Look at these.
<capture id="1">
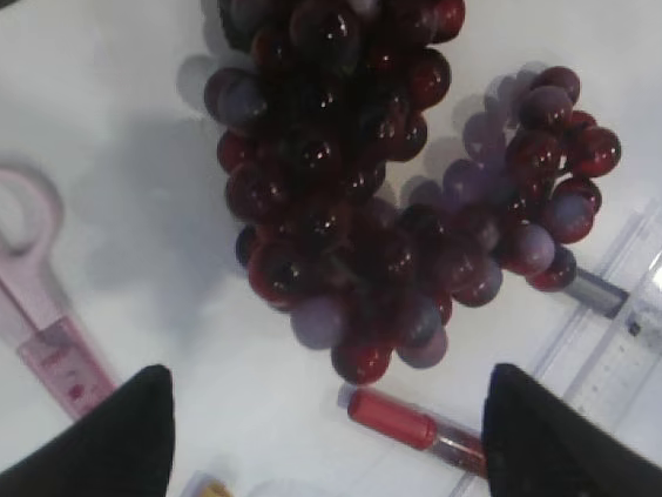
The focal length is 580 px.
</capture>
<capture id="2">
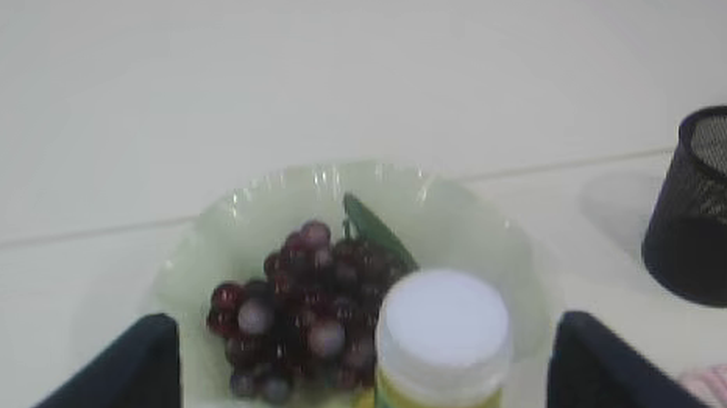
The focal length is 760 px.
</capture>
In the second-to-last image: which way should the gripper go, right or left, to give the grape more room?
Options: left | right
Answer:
left
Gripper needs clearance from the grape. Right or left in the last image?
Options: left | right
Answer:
right
